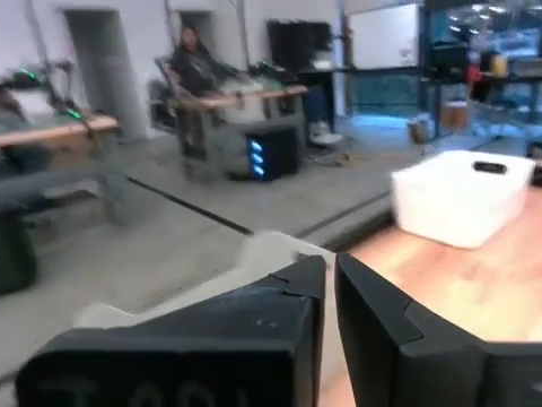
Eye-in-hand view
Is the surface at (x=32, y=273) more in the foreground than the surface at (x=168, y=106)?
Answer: Yep.
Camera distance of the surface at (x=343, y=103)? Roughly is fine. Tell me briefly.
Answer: The camera is 4.8m from the surface at (x=343, y=103).
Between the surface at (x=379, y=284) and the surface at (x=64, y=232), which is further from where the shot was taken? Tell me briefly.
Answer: It's the surface at (x=64, y=232).
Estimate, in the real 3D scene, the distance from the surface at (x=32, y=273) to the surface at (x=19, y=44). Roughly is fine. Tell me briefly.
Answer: That's roughly 3.0m.
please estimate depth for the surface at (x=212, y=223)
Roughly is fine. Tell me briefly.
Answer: Depth: 2.7m.
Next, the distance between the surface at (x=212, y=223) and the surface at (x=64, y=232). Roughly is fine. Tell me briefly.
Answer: Around 1.1m.
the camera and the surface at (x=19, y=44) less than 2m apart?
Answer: Nope.
